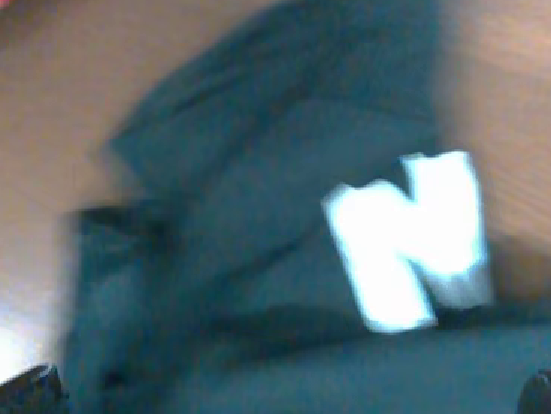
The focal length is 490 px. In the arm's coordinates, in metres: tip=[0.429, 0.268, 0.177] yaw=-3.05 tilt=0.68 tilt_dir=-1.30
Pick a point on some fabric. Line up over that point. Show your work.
Fabric: pixel (233, 374)
Spot straight below the gripper: (338, 355)
Gap right in the picture ≈ -0.054 m
Gap up in the picture ≈ -0.010 m
Picture right, in the arm's axes = (cos(yaw), sin(yaw)) = (cos(-3.05), sin(-3.05)) = (-0.996, -0.091)
Picture up, in the arm's axes = (-sin(yaw), cos(yaw)) = (0.091, -0.996)
Move = gap right * picture right + gap up * picture up = -0.054 * (-0.996, -0.091) + (-0.010) * (0.091, -0.996) = (0.053, 0.015) m
New position = tip + move = (0.429, 0.268) + (0.053, 0.015) = (0.482, 0.283) m
Length of the move = sqrt(0.053^2 + 0.015^2) = 0.055 m
Lined up to begin with (within 0.02 m)? 0.055 >= 0.02, so no
